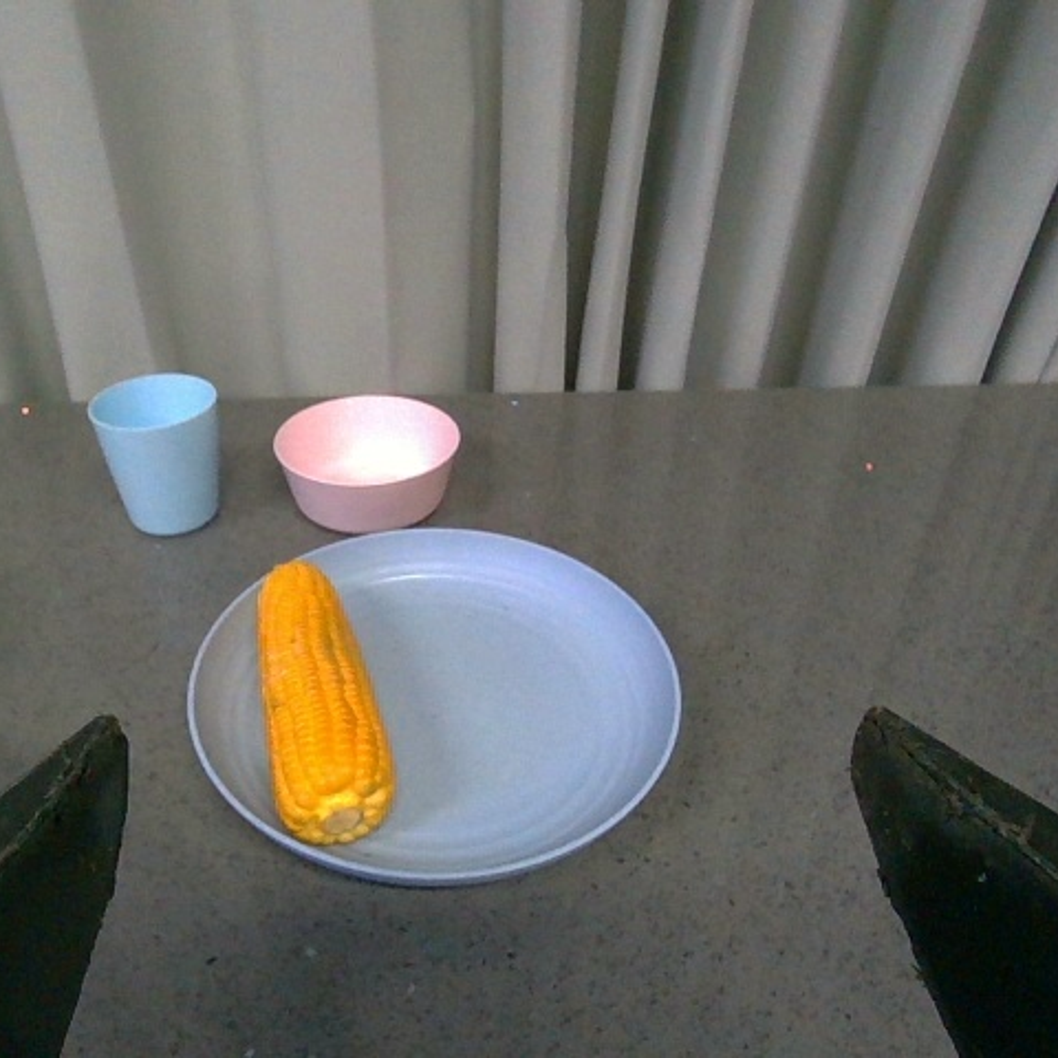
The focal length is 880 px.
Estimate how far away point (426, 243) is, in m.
0.657
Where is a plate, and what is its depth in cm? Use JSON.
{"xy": [525, 686], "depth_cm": 42.3}
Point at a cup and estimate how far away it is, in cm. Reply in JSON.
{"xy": [155, 452], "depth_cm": 50.4}
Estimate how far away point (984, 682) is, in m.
0.431
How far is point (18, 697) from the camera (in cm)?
42.7
